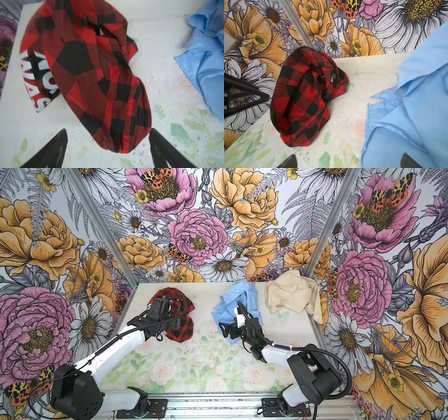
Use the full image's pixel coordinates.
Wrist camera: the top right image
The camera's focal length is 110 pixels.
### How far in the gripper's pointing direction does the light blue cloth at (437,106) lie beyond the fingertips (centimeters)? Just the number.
7.2

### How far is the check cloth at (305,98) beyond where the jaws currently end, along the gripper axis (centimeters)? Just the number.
25.1

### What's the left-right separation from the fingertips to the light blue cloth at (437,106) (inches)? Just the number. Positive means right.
5.2

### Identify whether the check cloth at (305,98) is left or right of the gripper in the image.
left

